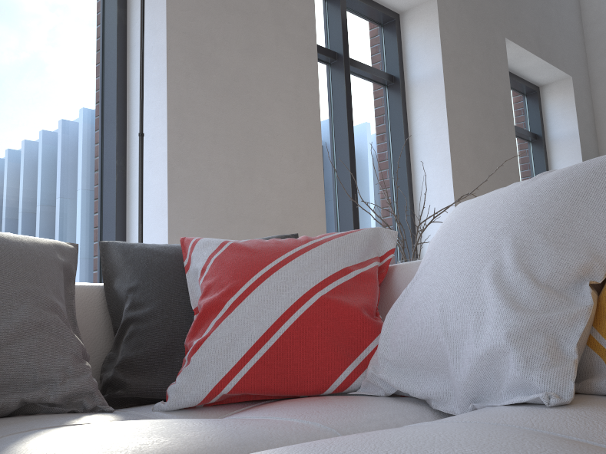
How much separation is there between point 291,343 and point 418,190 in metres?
3.66

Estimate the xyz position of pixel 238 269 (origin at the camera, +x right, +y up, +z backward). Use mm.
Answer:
(-137, -91, -1456)

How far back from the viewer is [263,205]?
3.38 metres

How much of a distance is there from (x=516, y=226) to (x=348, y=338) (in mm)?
434

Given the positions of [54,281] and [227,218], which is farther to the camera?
[227,218]

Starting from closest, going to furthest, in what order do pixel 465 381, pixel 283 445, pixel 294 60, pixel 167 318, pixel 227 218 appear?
pixel 283 445, pixel 465 381, pixel 167 318, pixel 227 218, pixel 294 60

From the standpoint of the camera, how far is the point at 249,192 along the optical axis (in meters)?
3.33

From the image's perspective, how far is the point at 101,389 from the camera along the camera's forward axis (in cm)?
152

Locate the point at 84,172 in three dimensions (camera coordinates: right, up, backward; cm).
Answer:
(-103, 26, -325)

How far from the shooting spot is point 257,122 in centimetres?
344

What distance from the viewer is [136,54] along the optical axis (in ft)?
10.8

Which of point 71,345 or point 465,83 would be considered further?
point 465,83

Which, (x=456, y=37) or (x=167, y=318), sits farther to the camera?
(x=456, y=37)

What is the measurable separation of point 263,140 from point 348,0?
186cm

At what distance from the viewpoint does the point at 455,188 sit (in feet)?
15.3

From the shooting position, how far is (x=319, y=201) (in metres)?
3.67

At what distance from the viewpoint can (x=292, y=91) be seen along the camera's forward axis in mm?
3660

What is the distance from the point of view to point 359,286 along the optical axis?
145 centimetres

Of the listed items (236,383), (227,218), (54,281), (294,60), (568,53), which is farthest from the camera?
(568,53)

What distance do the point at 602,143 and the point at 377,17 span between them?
119 inches

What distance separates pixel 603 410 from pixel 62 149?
2.85m

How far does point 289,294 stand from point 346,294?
0.12 m

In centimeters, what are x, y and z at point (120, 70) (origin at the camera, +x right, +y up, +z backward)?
(-88, 76, -333)
